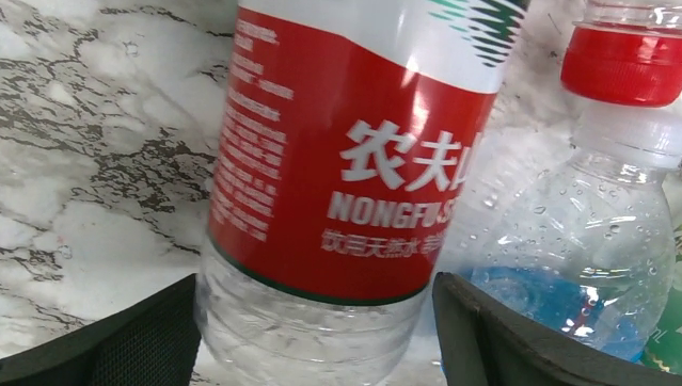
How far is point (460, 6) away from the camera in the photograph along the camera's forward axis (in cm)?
8.6

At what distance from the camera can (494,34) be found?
9.2 centimetres

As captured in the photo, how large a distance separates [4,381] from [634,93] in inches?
5.76

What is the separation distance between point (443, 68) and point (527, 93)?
0.092 m

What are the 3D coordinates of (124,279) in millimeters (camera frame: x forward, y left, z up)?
(152, 72, -29)

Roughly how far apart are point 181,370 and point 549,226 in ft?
0.443

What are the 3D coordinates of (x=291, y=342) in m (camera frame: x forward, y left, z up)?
(0.111, 0.012, -0.037)

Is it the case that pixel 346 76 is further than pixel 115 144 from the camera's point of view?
No

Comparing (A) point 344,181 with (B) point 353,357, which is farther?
(B) point 353,357

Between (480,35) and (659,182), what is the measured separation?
0.097m

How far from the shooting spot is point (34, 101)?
0.411ft

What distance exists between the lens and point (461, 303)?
11.5 centimetres

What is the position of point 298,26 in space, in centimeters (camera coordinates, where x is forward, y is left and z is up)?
(8.8, 0.8, 3.1)

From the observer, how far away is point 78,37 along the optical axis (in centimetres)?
12.3

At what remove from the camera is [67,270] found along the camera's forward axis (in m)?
0.146

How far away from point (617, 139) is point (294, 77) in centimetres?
10.5

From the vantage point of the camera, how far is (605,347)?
0.152 meters

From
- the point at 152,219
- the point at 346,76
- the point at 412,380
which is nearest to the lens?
the point at 346,76

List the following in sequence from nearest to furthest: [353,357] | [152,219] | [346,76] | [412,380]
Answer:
[346,76] → [353,357] → [152,219] → [412,380]

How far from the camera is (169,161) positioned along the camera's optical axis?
0.142 m

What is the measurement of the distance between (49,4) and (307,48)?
0.076 m

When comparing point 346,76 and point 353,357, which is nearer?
point 346,76

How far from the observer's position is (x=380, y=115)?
90mm
